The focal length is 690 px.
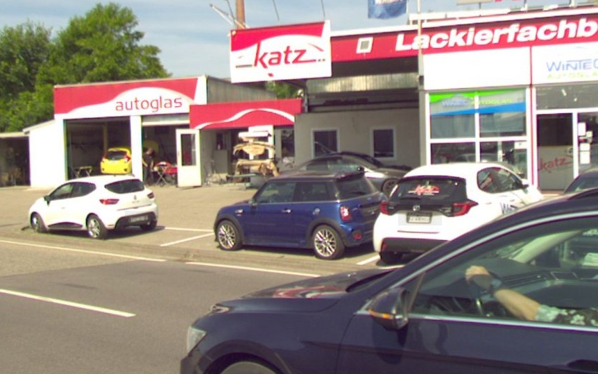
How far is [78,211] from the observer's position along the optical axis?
54.0 feet

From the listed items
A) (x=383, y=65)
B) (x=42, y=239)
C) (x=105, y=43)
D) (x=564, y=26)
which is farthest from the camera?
(x=105, y=43)

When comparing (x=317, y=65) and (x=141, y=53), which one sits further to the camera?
(x=141, y=53)

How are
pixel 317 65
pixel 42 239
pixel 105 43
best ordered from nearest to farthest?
pixel 42 239 < pixel 317 65 < pixel 105 43

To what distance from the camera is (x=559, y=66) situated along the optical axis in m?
17.7

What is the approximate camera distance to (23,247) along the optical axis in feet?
49.8

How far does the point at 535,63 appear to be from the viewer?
17844 millimetres

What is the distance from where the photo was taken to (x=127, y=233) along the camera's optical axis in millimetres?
17285

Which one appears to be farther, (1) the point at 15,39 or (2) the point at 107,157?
(1) the point at 15,39

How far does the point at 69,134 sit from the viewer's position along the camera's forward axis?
36681 millimetres

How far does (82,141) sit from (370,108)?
18170 millimetres

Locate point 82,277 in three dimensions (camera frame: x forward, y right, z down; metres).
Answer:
(10.49, -3.32, 1.34)

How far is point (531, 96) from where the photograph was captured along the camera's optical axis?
59.2 feet

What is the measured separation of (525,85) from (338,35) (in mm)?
5070

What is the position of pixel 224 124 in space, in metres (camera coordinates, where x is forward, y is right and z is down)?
(28.76, -3.13, -2.53)

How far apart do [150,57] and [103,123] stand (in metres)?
12.9

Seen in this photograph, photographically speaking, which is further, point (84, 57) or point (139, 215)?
point (84, 57)

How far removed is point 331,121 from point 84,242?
13.3m

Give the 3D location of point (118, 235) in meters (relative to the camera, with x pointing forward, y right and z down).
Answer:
(17.03, -4.49, 1.16)

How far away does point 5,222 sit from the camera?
70.2 ft

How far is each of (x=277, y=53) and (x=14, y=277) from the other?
36.1 feet

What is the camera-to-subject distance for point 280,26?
19.6 meters

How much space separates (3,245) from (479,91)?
12.5m
